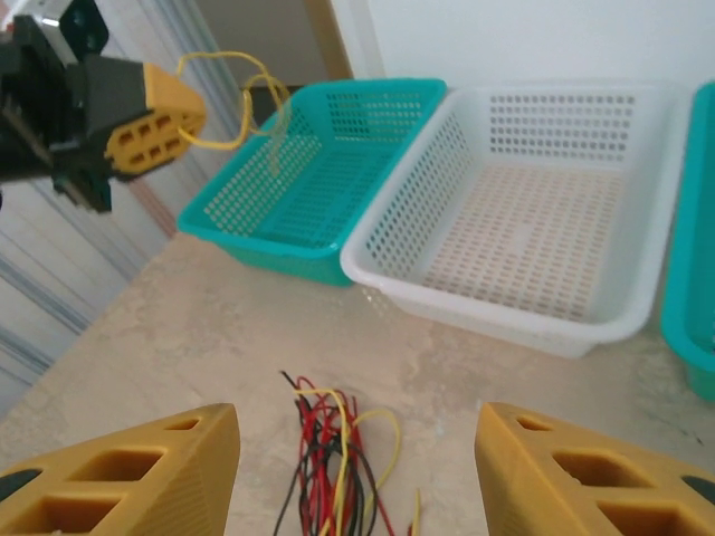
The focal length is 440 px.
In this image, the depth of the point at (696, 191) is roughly 36.4 centimeters.
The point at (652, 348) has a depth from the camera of 39.3 centimeters.
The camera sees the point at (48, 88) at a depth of 23.9 centimeters.
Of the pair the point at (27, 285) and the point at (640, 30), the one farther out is the point at (27, 285).
